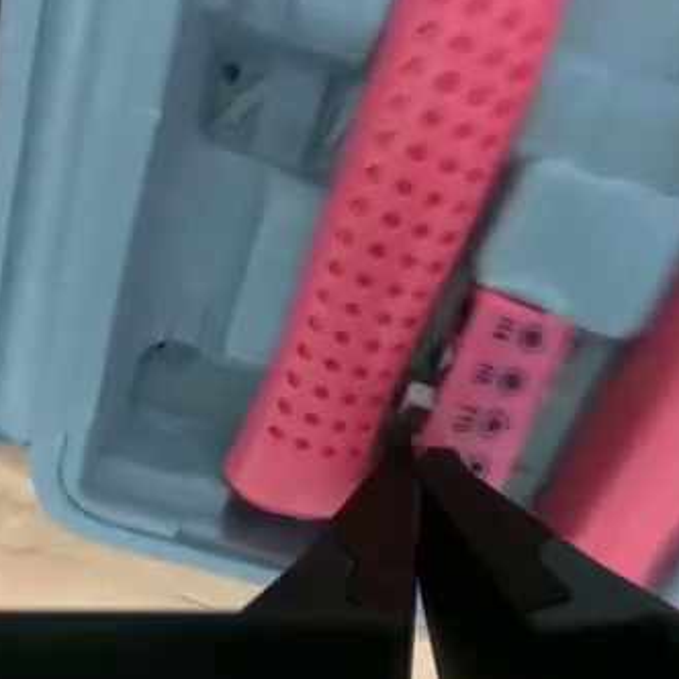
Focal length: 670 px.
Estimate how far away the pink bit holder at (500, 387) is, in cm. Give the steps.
Actual span ≈ 1.6 cm
Opposite edges: (449, 370), (538, 407)
Span in pixels = √((538 − 449)² + (407 − 370)²) = 96 px
Depth = focal length × actual span / span in pixels = 670 × 1.6 / 96 = 11.2 cm
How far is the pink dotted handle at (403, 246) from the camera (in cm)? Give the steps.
Actual span ≈ 2.1 cm
Opposite edges: (323, 217), (454, 265)
Span in pixels = √((454 − 323)² + (265 − 217)²) = 140 px
Depth = focal length × actual span / span in pixels = 670 × 2.1 / 140 = 10.1 cm
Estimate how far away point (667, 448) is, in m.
0.11
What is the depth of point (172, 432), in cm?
11.8
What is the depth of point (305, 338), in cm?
10.4
